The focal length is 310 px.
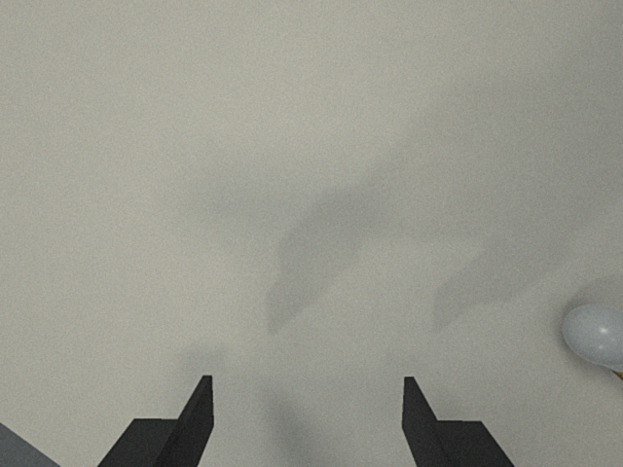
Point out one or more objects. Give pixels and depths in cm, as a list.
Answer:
- bulb (597, 335): 13.6 cm

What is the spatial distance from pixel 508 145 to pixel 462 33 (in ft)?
0.175

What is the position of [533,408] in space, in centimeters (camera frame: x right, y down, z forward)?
(12.3, 9.7, 16.9)

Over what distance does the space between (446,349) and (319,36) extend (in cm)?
16.3

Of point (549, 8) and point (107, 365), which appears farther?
point (107, 365)

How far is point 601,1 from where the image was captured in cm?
13.0

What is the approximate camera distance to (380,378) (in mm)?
164

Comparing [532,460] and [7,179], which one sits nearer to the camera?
[7,179]

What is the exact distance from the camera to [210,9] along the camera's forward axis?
0.420 ft

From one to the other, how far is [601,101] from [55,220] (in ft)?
0.843

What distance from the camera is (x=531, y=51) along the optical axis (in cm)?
13.4

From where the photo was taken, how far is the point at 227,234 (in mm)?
147

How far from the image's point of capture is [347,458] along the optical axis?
173mm

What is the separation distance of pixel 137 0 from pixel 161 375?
17.5 centimetres

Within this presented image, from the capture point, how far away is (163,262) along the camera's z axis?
5.85 inches

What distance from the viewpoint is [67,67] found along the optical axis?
0.131 m

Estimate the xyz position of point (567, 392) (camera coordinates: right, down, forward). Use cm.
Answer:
(14.0, 8.7, 16.8)
